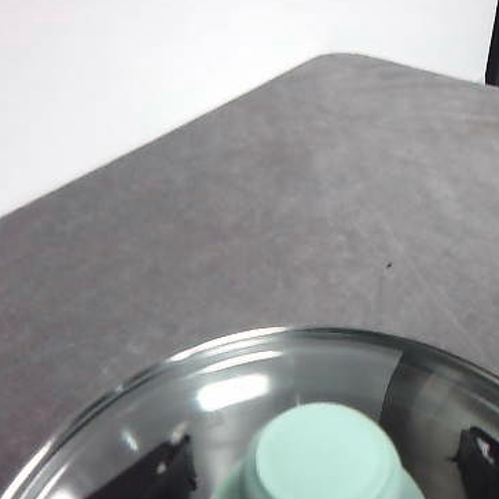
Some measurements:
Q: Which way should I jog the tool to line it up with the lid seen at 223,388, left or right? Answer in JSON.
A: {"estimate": "left"}
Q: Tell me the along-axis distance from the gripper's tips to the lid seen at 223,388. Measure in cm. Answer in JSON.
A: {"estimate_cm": 6.9}
